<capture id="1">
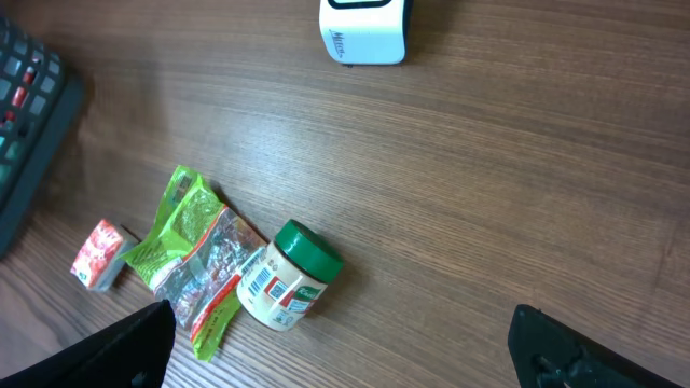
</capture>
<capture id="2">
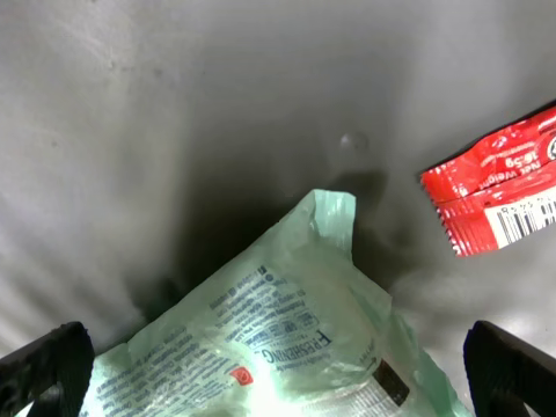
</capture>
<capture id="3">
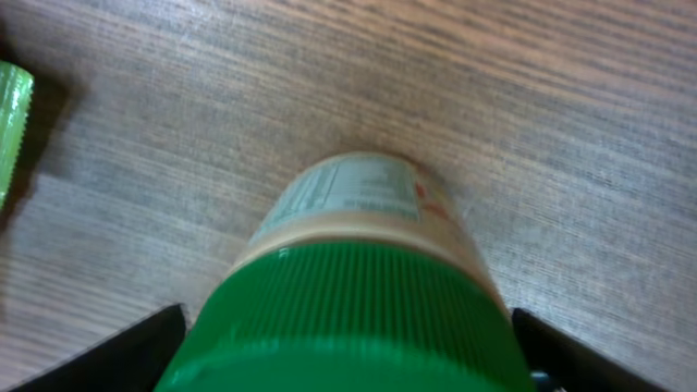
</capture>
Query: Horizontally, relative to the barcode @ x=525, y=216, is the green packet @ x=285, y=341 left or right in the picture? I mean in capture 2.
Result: left
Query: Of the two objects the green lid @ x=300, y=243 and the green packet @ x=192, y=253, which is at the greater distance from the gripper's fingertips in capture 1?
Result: green packet
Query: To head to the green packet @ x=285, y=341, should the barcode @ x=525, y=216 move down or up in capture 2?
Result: down
